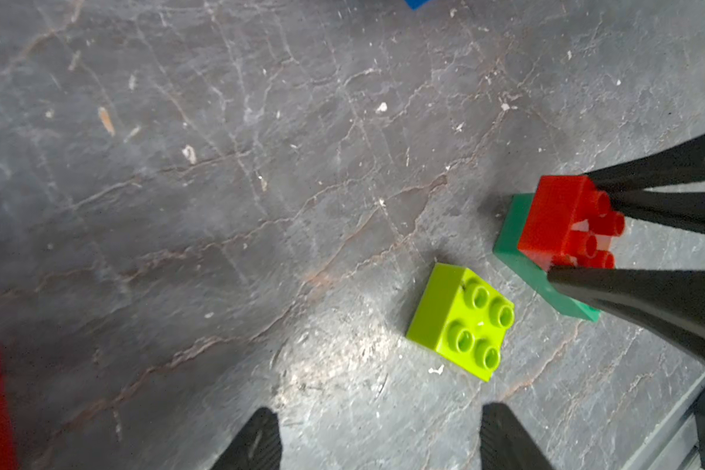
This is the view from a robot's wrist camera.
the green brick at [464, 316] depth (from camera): 148 millimetres
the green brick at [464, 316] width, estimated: 36 millimetres
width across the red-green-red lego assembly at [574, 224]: 35 millimetres
